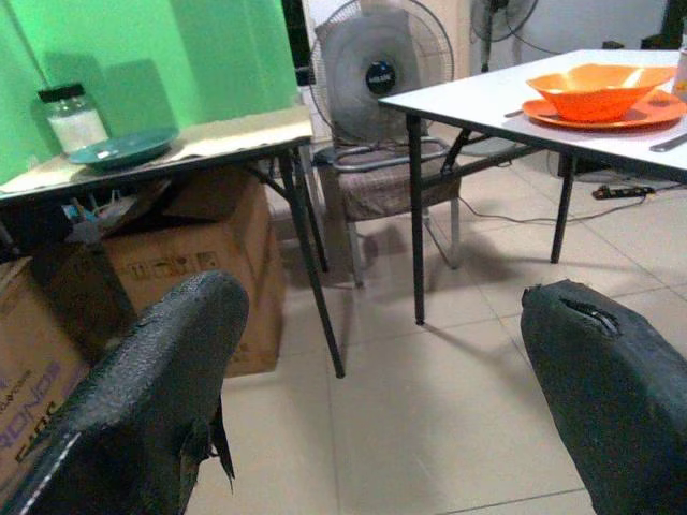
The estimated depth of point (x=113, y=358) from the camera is 6.6 cm.
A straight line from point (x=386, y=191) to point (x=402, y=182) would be 5.1 cm long.
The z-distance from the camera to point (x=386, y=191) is 131.9 cm.
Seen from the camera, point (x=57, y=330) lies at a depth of 98.2 cm.
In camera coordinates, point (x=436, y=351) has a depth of 117.6 cm.
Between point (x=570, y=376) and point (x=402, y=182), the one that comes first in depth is point (x=570, y=376).
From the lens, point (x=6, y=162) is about 89.6 cm away.
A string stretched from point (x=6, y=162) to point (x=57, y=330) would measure 37.5 cm.
